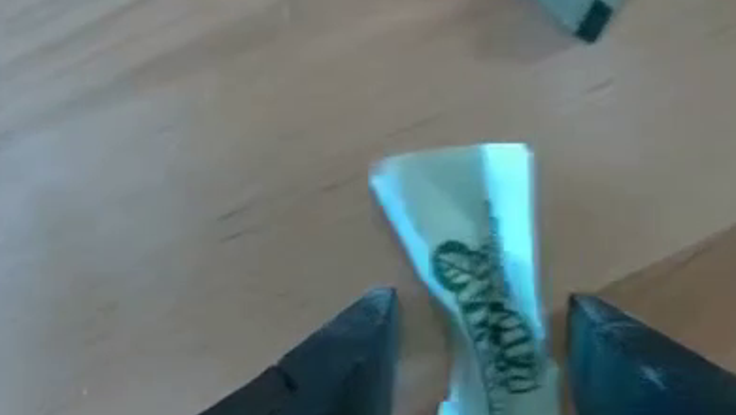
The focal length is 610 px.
Question: Could you estimate how far pixel (6, 395) is from the camera? (Unit: inches)
Answer: 4.3 inches

Question: How far away from the viewer does pixel (597, 142) sit? (Unit: inches)
Answer: 4.2 inches

Question: What is the direct line distance between pixel (508, 387) and pixel (597, 142)? (Unit: inches)
Answer: 1.9 inches

Question: Is pixel (108, 378) out past 10 inches from the camera? Return a boolean.
Answer: false

Question: Quick sanity check: pixel (261, 17) more than 3 inches out from the camera? Return a boolean.
Answer: true

Question: Pixel (508, 387) — depth? (Unit: inches)
Answer: 4.3 inches

Question: What's the as-the-crow-flies distance from pixel (261, 17) to pixel (108, 378)? (Unit: inches)
Answer: 2.6 inches

